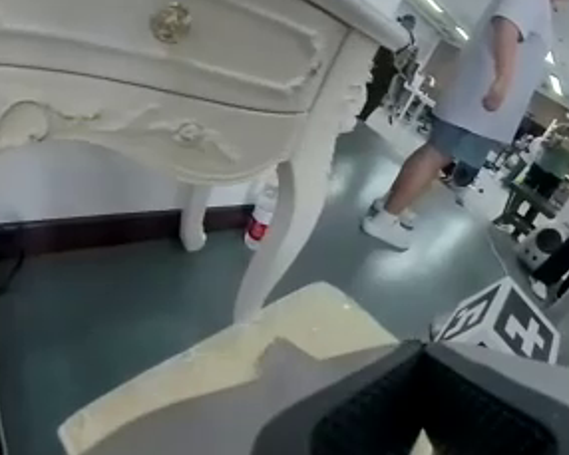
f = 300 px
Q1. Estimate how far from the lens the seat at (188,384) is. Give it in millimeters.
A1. Around 273 mm.

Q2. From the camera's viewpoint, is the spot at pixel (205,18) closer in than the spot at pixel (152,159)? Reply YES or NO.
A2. YES

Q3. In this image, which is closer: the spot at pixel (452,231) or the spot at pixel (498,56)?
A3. Closer: the spot at pixel (498,56)

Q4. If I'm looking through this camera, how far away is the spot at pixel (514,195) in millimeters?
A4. I'd estimate 2275 mm.

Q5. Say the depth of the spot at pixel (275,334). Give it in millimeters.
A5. 338 mm, roughly.

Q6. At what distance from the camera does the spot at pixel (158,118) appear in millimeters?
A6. Around 282 mm.

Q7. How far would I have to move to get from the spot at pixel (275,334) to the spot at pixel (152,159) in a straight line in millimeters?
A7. That's roughly 215 mm.

